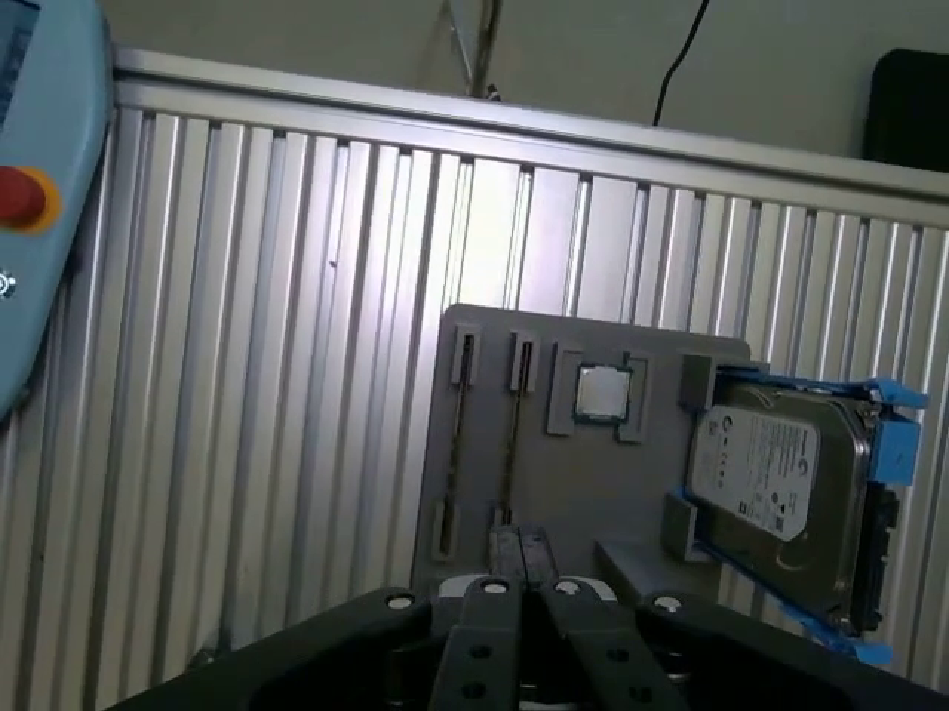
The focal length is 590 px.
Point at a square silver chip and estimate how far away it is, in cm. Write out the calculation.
Position in the image: (601, 391)
Edge pixels: (599, 421), (605, 366)
Size in the image = √((605 - 599)² + (421 - 366)²) = 55 px
True size ≈ 3.6 cm
Depth = focal length · true size / size in the image = 590 · 3.6 / 55 = 38.6 cm
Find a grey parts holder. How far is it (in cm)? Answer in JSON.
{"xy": [571, 474], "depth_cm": 38.0}
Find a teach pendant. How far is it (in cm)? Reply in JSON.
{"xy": [37, 194], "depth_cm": 31.8}
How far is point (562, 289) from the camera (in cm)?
38.2
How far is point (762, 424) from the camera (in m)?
0.308
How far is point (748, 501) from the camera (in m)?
0.314
